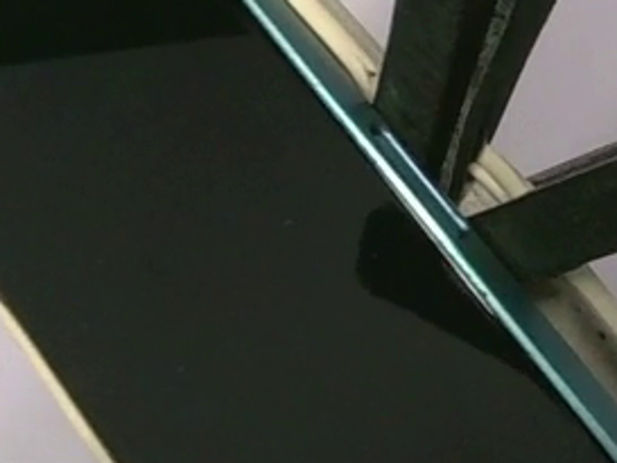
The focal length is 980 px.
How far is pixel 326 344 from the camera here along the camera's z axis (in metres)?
0.131

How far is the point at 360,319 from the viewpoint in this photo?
12.7 centimetres

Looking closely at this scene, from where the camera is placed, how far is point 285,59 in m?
0.123

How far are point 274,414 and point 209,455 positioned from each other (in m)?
0.015

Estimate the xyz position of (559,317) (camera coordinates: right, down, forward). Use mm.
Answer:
(30, 10, 117)

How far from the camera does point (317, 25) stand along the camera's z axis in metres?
0.124

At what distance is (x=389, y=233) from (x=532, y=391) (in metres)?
0.025

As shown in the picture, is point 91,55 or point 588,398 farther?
point 91,55

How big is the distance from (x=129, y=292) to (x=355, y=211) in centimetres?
4.2

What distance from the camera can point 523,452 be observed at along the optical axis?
0.390 feet

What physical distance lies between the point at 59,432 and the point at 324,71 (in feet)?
1.110

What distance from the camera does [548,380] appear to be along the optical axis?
0.377 feet

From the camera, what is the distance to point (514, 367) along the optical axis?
117 millimetres

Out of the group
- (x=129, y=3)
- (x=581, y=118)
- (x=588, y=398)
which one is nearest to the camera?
(x=588, y=398)

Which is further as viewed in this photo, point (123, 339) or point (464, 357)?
point (123, 339)

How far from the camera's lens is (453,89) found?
11.6 centimetres

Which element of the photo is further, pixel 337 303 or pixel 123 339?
pixel 123 339

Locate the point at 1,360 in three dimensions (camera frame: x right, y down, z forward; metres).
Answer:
(-0.129, 0.054, 0.412)

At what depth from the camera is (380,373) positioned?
0.127 metres

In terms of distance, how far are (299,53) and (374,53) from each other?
0.010m

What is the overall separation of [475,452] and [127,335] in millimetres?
56

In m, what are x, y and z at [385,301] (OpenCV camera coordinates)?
(0.010, 0.009, 0.124)

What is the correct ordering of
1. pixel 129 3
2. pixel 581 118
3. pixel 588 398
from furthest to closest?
1. pixel 581 118
2. pixel 129 3
3. pixel 588 398
